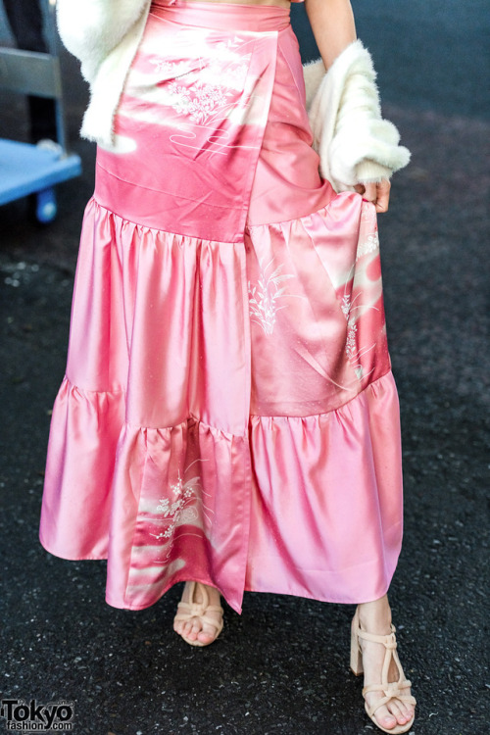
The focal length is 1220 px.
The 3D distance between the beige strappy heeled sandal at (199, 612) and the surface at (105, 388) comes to 1.4 ft.
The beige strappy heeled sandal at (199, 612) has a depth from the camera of 6.5 ft.
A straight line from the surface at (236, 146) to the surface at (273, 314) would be 0.8 ft long.
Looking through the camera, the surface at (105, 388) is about 6.1 ft away.
